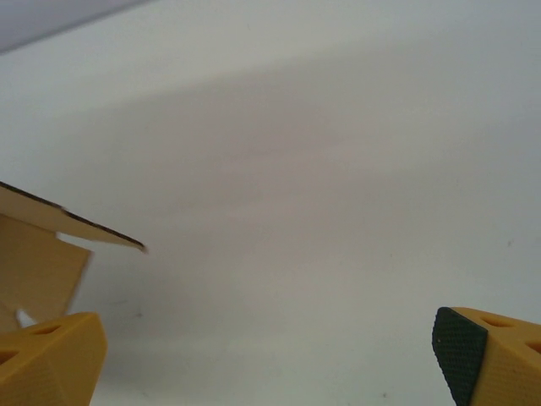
> Tell me the gap between the fingertips and the cardboard at pixel (42,266). Use centimetres.
14.8 centimetres
